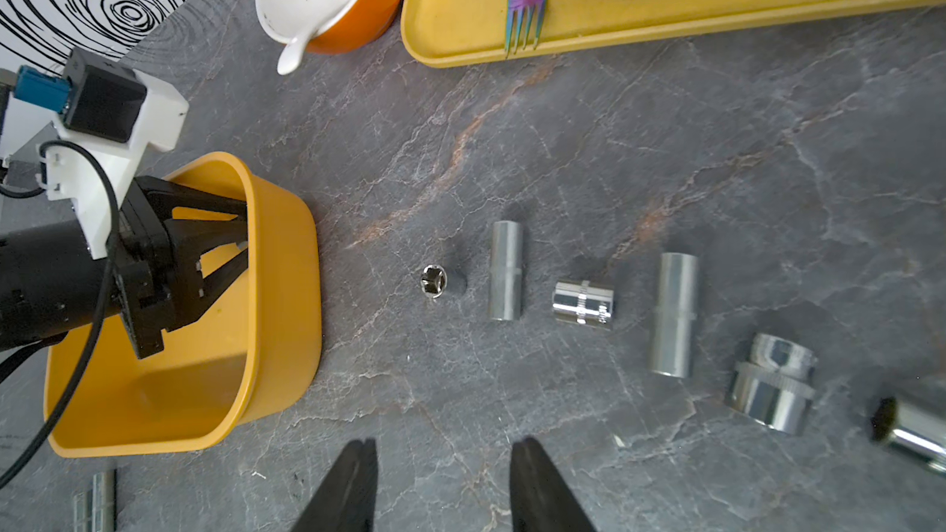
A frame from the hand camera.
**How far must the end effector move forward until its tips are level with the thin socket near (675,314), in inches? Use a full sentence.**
Counting only the direction the gripper points, the thin socket near (675,314) is ahead of the jaw tips by 2.9in.

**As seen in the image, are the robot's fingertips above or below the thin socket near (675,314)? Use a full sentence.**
The robot's fingertips appear below the thin socket near (675,314) in the image.

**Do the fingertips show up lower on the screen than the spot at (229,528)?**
No.

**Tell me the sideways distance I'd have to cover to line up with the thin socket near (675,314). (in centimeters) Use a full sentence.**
The lateral offset of the thin socket near (675,314) from the gripper fingertips is 9.6cm right.

